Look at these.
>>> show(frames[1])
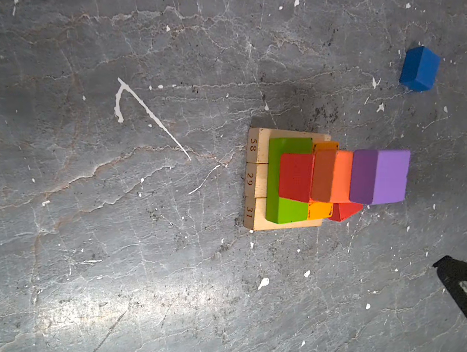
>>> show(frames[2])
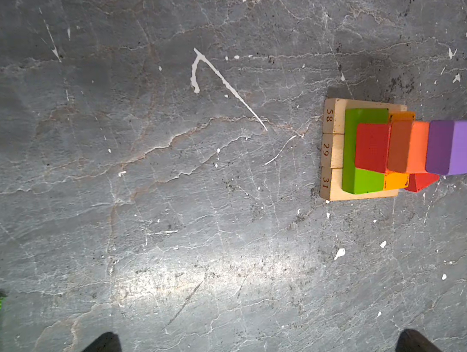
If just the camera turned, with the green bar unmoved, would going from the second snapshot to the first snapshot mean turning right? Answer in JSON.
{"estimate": "yes"}
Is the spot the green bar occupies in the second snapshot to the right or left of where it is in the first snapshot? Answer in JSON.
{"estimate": "right"}
